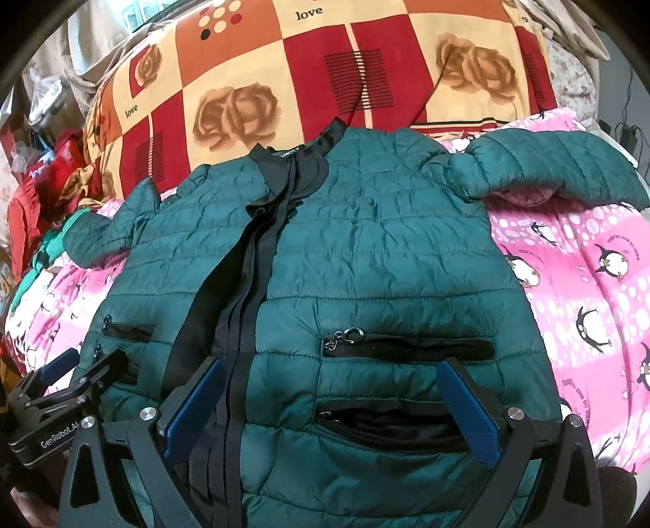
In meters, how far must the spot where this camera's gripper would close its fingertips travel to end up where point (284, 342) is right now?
0.043

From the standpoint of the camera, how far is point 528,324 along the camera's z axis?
13.1 cm

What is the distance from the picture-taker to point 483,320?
145 millimetres

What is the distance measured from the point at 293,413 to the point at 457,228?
0.656 feet

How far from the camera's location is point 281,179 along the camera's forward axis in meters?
0.301

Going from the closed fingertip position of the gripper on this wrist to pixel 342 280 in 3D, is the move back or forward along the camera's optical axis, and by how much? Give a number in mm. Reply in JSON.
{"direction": "forward", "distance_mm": 55}

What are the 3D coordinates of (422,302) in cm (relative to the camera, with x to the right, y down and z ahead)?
(6.5, 1.0, 16.3)

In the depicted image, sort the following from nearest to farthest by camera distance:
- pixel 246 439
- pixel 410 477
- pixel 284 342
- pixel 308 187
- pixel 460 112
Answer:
pixel 410 477
pixel 246 439
pixel 284 342
pixel 308 187
pixel 460 112

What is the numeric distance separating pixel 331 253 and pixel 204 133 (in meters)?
0.452

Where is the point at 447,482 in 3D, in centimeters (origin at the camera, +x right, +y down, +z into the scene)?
(6.5, 10.5, 9.3)

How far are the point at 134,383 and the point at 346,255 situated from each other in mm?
214

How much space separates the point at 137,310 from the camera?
208mm

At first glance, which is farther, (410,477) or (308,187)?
(308,187)

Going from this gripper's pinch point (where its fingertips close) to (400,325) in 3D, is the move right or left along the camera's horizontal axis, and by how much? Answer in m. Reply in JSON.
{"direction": "right", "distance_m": 0.046}

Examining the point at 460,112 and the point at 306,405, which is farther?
the point at 460,112

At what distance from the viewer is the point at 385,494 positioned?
9.6cm

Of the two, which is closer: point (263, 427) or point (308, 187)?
point (263, 427)

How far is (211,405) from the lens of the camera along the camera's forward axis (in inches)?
3.50

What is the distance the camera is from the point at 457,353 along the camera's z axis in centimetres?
13.7

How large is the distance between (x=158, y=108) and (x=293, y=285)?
639mm

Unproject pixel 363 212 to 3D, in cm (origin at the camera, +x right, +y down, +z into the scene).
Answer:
(3.6, -7.5, 24.2)

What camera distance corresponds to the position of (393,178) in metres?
0.277

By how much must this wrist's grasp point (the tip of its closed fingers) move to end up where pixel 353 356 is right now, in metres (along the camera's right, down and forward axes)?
(0.015, 0.006, 0.020)

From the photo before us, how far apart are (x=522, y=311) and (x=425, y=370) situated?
0.282 feet

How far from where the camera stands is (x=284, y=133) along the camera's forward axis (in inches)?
15.83

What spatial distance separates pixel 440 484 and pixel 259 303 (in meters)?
0.171

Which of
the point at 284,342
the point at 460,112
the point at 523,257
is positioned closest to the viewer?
the point at 284,342
